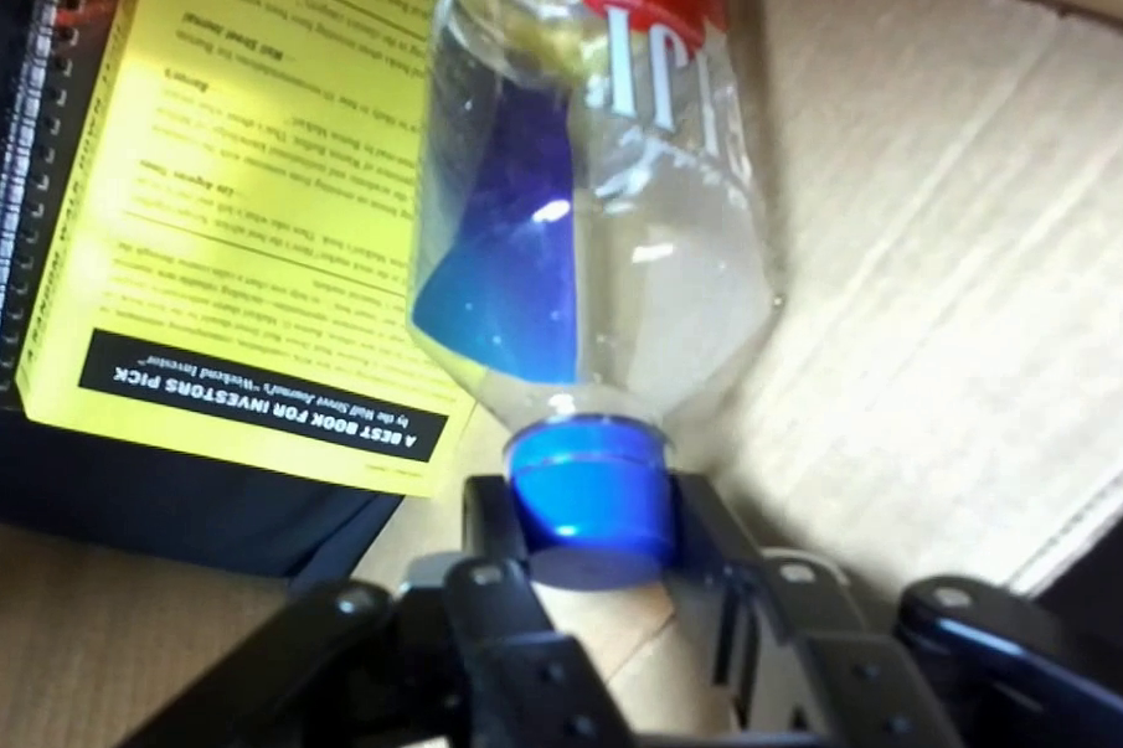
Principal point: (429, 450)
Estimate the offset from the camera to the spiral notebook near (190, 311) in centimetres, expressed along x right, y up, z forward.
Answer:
-7.4, 4.2, 28.0
